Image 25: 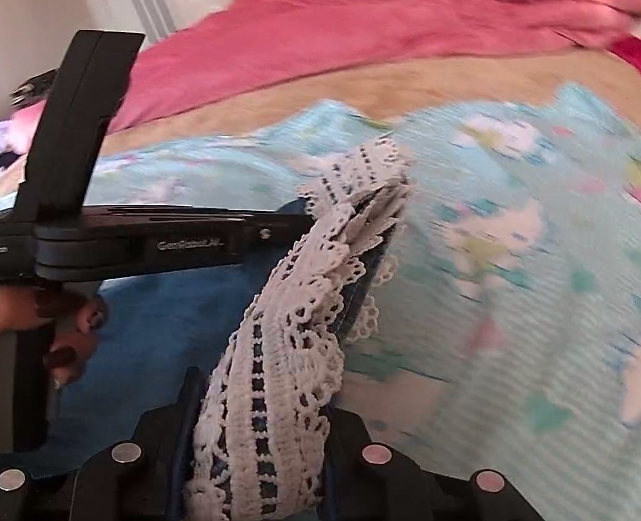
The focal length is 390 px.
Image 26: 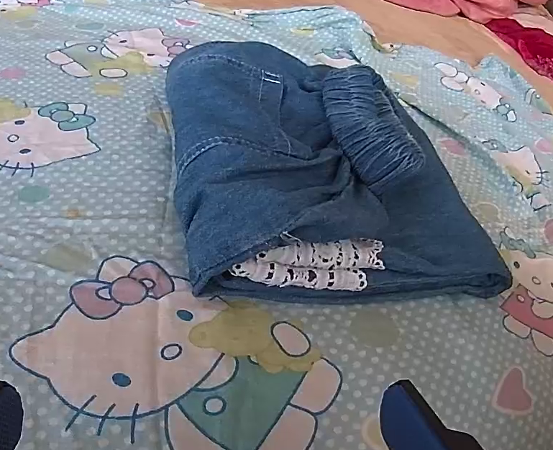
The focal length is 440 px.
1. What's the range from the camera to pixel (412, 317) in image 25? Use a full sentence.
The estimated depth of pixel (412, 317) in image 25 from the camera is 23.1 centimetres.
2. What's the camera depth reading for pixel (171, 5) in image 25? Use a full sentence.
Pixel (171, 5) in image 25 is at a depth of 256.8 centimetres.
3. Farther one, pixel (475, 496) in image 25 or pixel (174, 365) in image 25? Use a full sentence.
When pixel (475, 496) in image 25 and pixel (174, 365) in image 25 are compared by camera distance, the farther is pixel (174, 365) in image 25.
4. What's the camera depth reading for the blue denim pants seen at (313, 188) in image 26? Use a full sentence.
Looking through the camera, the blue denim pants seen at (313, 188) in image 26 is about 20.1 centimetres away.
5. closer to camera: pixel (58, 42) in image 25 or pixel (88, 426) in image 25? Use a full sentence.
Looking at pixel (58, 42) in image 25 and pixel (88, 426) in image 25, what sits nearer the lens is pixel (88, 426) in image 25.
